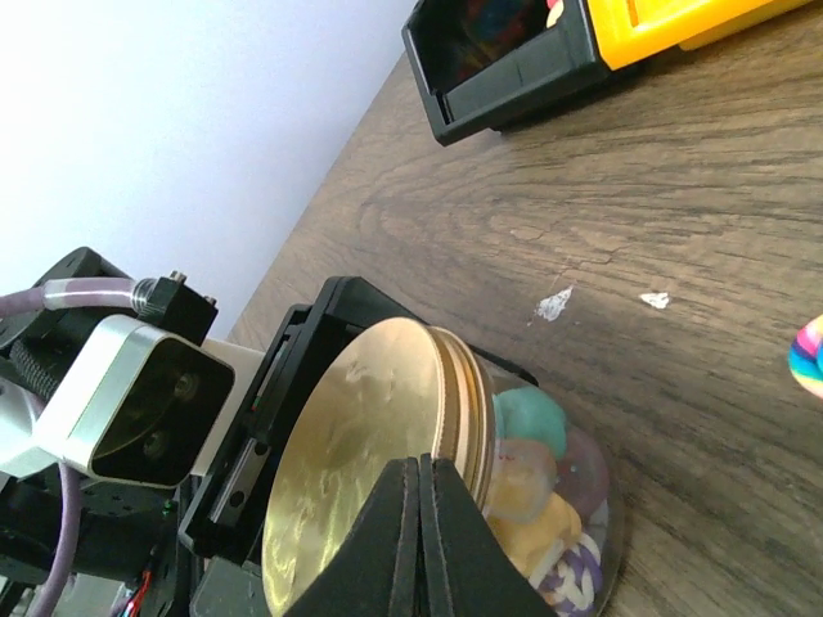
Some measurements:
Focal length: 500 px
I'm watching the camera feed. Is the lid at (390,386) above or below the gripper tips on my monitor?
above

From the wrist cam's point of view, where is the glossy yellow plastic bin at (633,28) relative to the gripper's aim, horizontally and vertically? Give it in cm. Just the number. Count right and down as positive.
+7.8, -8.7

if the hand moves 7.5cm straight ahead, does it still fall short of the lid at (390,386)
nope

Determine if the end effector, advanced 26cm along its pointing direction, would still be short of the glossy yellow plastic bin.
nope

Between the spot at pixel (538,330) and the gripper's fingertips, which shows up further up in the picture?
the spot at pixel (538,330)

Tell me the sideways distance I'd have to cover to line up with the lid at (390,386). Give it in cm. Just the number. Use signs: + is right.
-0.7

